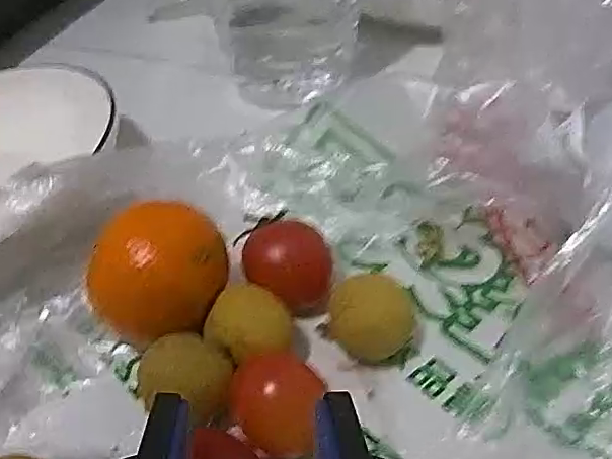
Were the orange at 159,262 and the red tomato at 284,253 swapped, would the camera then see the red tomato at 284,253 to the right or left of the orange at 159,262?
left
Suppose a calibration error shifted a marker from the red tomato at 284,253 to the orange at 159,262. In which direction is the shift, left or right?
left
